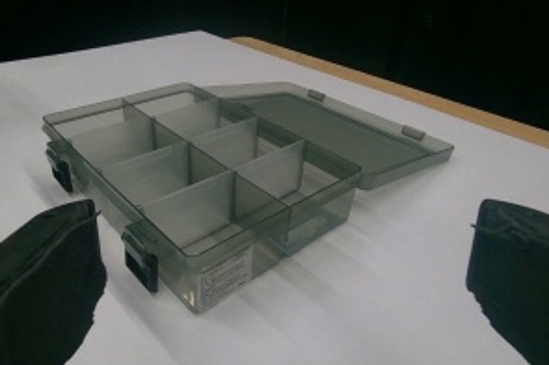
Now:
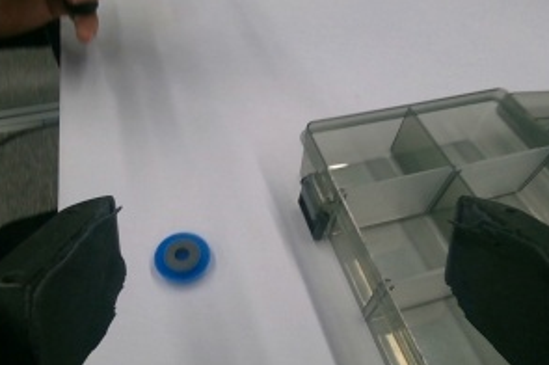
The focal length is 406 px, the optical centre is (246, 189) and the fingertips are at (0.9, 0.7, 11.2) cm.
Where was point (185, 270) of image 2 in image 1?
out of view
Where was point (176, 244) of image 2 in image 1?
out of view
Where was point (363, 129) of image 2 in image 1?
[95, 119]
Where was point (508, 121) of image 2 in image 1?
[207, 104]
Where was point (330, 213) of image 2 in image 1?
[66, 160]
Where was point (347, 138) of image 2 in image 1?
[83, 125]
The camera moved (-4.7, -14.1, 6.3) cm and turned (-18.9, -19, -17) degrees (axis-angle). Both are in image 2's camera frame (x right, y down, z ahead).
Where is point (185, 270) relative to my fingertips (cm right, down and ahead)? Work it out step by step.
Same point in image 1: out of view, so can't triangulate
Depth: about 20.6 cm
Right of the camera = (x - centre x) * depth / focal length = (185 - 246) * 20.6 / 406 = -3.1 cm
Down from the camera = (y - centre y) * depth / focal length = (270 - 189) * 20.6 / 406 = 4.1 cm
From the fingertips = (right, down, depth) - fingertips = (-3.1, 4.1, 20.6) - (0.9, 0.7, 11.2) = (-4.0, 3.4, 9.4) cm
Between the fingers? no
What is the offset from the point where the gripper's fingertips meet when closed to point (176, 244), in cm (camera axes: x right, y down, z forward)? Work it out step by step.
Same point in image 1: out of view, so can't triangulate
Depth: about 21.4 cm
Right of the camera = (x - centre x) * depth / focal length = (176 - 246) * 21.4 / 406 = -3.7 cm
Down from the camera = (y - centre y) * depth / focal length = (244 - 189) * 21.4 / 406 = 2.9 cm
From the fingertips = (right, down, depth) - fingertips = (-3.7, 2.9, 21.4) - (0.9, 0.7, 11.2) = (-4.6, 2.2, 10.2) cm
Between the fingers? no
